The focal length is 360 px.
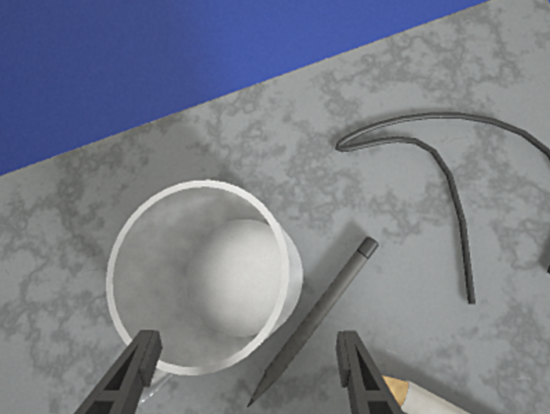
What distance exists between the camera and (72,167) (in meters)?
0.292

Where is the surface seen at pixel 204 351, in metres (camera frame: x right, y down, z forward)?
(-0.035, 0.072, 0.192)

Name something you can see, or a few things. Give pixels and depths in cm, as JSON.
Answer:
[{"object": "pen", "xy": [314, 316], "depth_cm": 23.5}, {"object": "mug", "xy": [201, 278], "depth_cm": 25.6}]

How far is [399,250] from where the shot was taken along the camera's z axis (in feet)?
0.805

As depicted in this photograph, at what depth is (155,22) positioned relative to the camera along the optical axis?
120.7 cm

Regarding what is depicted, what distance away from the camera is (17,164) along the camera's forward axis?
3.814 feet

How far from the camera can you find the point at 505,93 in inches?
10.08

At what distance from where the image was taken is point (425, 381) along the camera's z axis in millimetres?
229

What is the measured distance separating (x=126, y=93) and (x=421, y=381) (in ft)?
3.920

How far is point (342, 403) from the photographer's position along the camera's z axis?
0.233 metres

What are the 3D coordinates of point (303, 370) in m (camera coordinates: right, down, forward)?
(0.019, 0.102, 0.240)

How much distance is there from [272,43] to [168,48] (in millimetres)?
347

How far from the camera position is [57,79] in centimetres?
121.1
